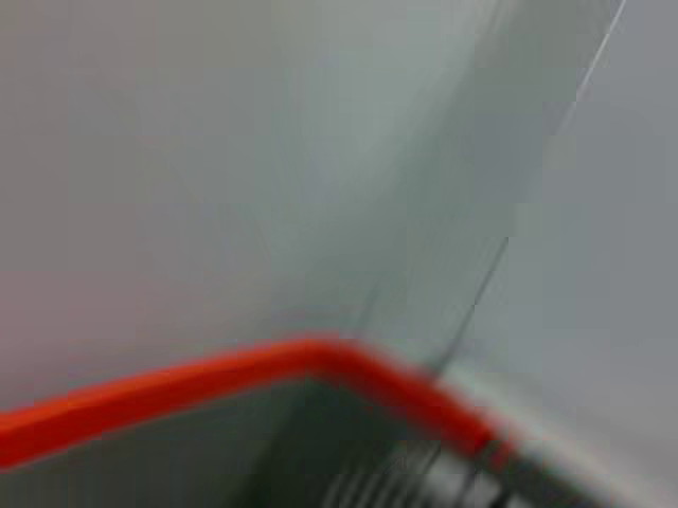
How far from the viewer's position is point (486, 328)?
0.909 meters

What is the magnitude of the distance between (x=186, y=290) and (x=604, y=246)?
0.622 m

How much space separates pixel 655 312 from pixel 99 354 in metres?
0.692

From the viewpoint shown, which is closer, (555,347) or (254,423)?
(254,423)

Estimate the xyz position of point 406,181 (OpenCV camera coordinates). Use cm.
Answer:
(5.9, -6.2, 51.6)

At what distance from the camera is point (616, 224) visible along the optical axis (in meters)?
0.805

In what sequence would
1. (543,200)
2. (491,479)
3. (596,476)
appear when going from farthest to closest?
(543,200) → (596,476) → (491,479)

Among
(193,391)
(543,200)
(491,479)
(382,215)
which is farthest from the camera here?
(543,200)

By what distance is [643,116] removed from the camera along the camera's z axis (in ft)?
2.536

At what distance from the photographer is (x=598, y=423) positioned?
0.841 meters

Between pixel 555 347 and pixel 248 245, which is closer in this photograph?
pixel 248 245

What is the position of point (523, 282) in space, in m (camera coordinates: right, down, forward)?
(0.258, 0.032, 0.874)

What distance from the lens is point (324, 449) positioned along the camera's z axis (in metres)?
0.424

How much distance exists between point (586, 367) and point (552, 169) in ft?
0.855

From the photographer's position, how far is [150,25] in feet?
0.845

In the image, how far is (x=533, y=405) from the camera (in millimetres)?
854

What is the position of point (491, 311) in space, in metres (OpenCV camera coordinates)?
(0.221, 0.075, 0.902)

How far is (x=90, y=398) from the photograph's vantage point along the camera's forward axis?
277 millimetres

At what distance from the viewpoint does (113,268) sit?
0.307m

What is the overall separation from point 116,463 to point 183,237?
0.375ft

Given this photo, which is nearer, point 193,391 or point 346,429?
point 193,391

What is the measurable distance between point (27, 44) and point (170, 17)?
0.062m

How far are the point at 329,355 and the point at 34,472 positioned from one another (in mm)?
187
